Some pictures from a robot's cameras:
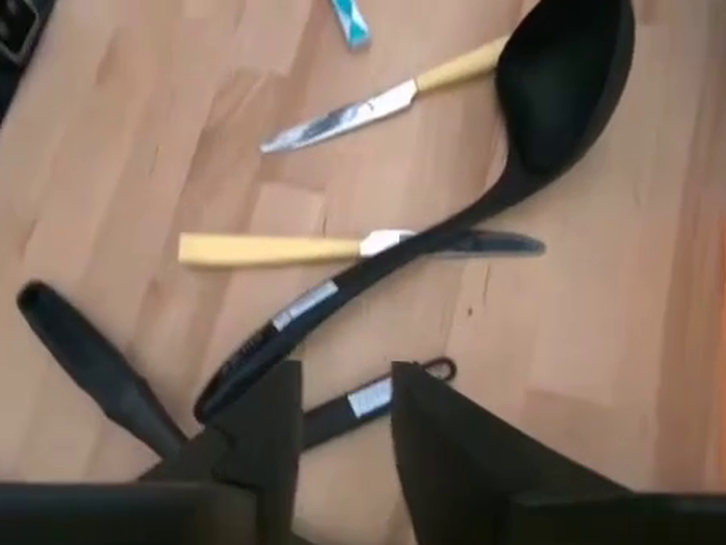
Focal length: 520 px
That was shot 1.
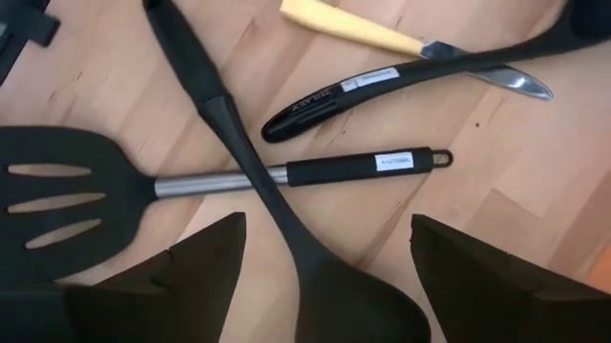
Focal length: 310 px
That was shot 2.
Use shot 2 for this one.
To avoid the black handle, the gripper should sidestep left.
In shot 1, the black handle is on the left.
